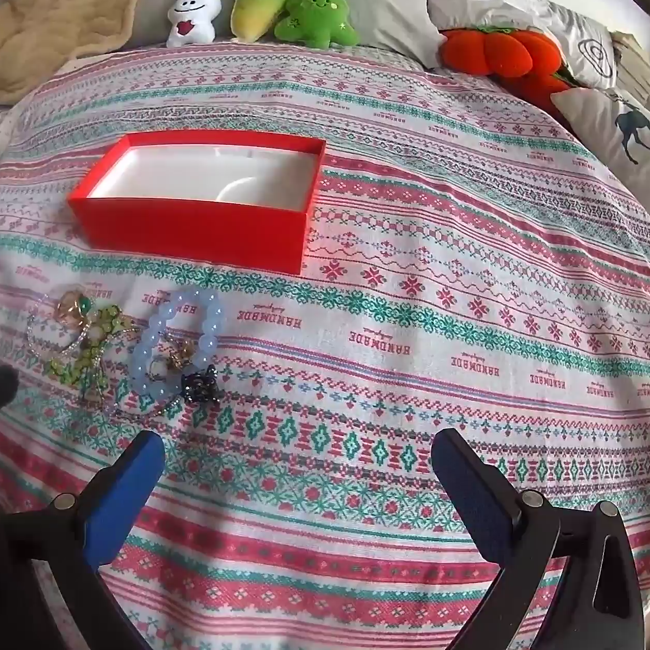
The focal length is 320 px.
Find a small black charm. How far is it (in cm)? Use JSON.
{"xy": [198, 384], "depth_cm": 16.7}
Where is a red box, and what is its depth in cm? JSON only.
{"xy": [259, 230], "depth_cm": 17.8}
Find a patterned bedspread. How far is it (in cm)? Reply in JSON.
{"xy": [483, 284], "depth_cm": 21.4}
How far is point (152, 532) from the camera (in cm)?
13.1
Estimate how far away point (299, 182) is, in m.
0.197
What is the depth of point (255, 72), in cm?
31.5
